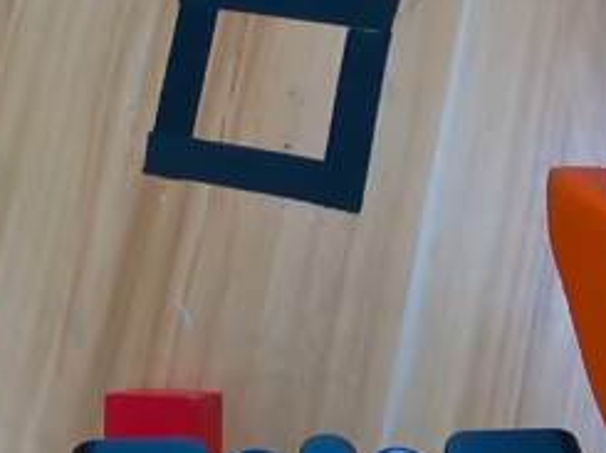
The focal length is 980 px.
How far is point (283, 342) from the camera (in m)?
0.425
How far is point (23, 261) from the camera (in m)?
0.467
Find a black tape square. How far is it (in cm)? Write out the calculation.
Position in the image: (330, 181)
Edge pixels: (170, 64), (379, 102)
Span in pixels = sqrt((379 - 170)^2 + (102 - 64)^2) = 212 px
Physical span ≈ 10.0 cm
Depth = focal length * physical span / span in pixels = 980 * 10.0 / 212 = 46.2 cm
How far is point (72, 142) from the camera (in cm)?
47.0
